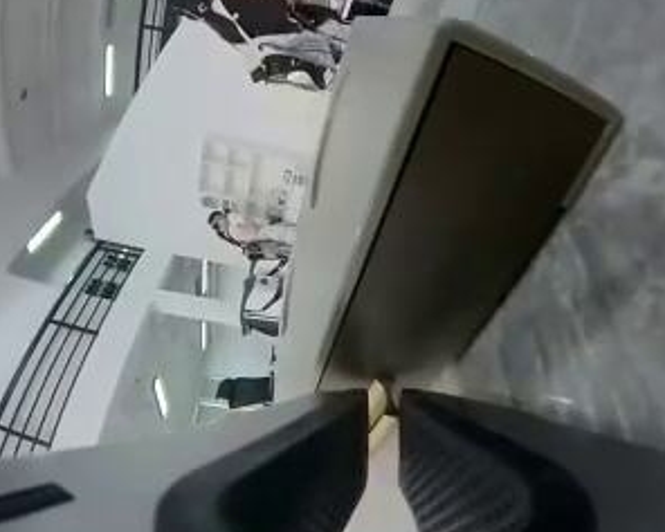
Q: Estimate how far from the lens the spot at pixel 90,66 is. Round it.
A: roughly 5.9 meters
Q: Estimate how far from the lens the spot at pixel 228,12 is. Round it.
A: roughly 1.2 meters
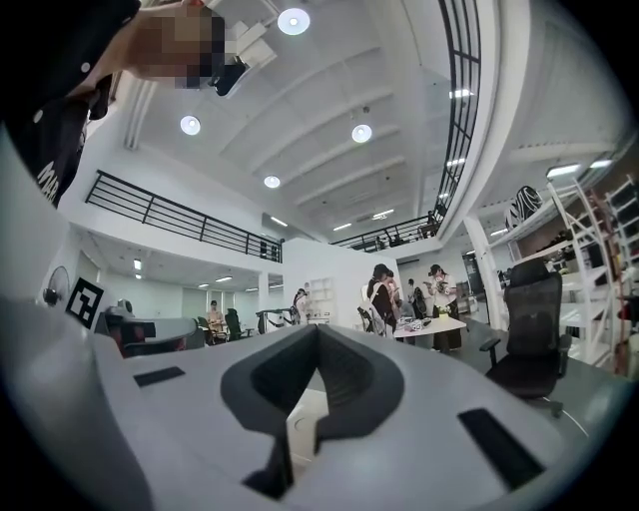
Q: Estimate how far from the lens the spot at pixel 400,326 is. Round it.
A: roughly 1.5 meters
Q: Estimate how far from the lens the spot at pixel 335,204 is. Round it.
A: roughly 7.5 meters
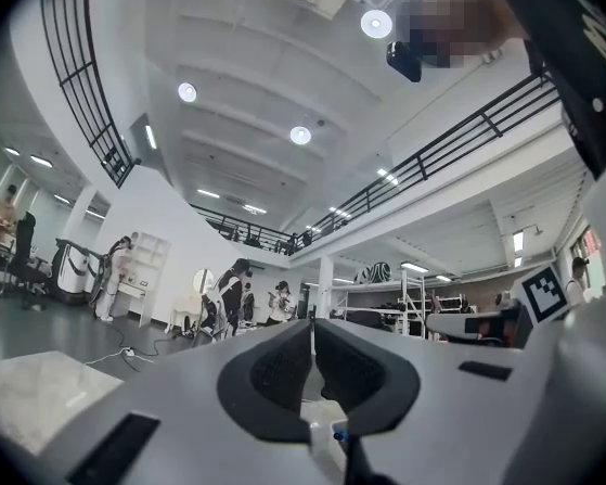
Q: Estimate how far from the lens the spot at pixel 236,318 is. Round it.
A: roughly 1.5 meters
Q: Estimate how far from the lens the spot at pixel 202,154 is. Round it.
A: roughly 5.6 meters
